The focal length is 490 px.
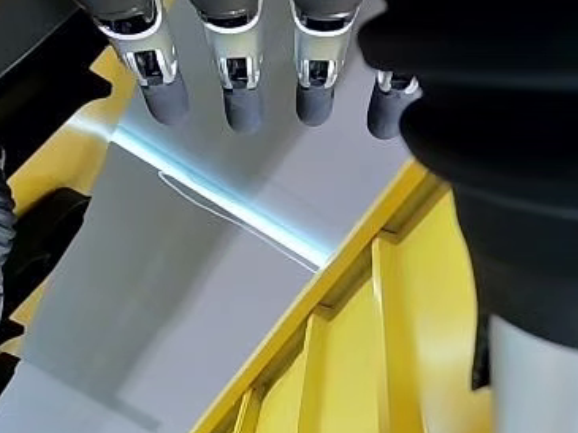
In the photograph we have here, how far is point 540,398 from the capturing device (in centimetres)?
7.4

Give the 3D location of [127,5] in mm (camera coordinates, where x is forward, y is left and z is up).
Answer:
(124, 41, 53)

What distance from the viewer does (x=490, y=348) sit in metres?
0.077

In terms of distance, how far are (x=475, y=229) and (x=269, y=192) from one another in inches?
39.47

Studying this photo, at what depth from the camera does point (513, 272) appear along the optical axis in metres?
0.065

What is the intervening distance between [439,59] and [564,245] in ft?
0.085

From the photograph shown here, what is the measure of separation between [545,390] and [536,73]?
46mm

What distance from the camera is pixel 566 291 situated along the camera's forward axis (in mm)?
62

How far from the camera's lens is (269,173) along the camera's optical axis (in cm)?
105.4

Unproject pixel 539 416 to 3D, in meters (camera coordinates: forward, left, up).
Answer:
(0.076, -0.038, -0.030)

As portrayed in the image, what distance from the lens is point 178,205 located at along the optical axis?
3.514ft

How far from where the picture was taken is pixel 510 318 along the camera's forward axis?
7.0 cm

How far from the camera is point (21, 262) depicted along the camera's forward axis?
1.694ft

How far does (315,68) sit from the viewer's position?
212 mm

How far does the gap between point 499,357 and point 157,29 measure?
138 mm

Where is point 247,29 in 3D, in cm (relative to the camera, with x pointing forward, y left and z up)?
(18.6, 1.6, 7.0)
